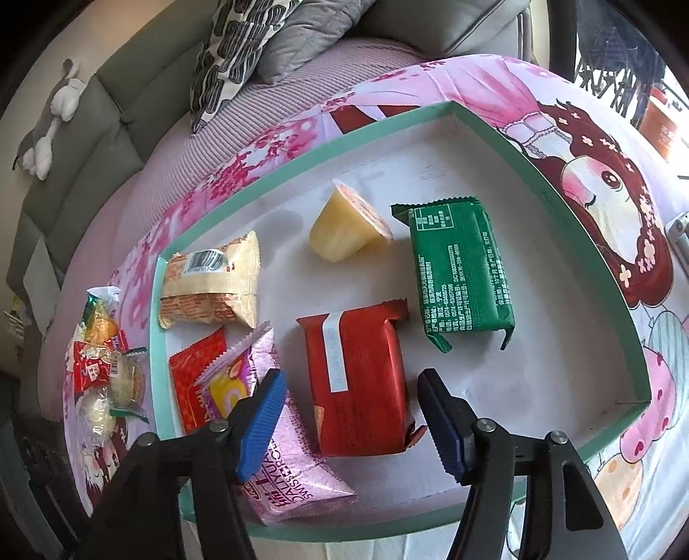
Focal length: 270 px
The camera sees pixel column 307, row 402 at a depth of 140 millimeters.
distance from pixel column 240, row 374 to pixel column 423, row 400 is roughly 86 millimeters
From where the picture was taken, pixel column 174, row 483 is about 56 millimeters away.
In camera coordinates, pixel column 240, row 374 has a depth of 119 millimeters.
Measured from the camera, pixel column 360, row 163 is 184 millimeters away.
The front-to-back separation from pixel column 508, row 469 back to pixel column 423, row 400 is 52 millimeters.
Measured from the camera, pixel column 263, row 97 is 300 millimeters away.
